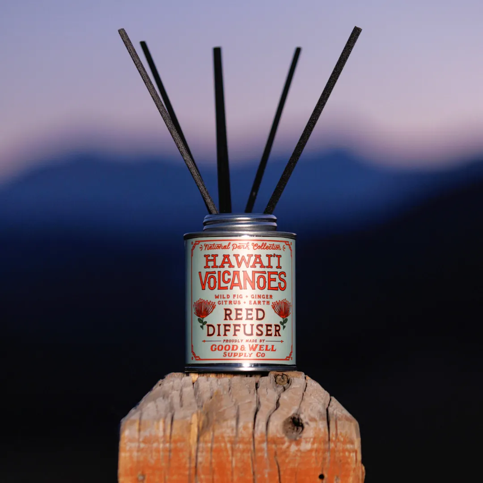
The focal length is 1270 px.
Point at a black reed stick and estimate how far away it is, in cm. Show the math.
Pixel: (313, 121)
Endpoints: (266, 212), (358, 27)
Size in pixels = √((358 - 266)² + (212 - 27)²) = 207 px
Real size ≈ 12.4 cm
Distance from the camera = focal length · real size / size in pixels = 1270 · 12.4 / 207 = 76.1 cm
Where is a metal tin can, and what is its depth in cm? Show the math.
Pixel: (239, 295)
Endpoints: (239, 214), (239, 370)
Size in pixels = 370 - 214 = 156 px
Real size ≈ 8.7 cm
Distance from the camera = focal length · real size / size in pixels = 1270 · 8.7 / 156 = 70.8 cm
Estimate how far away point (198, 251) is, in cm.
71.8
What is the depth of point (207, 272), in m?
0.709
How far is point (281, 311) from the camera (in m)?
0.708
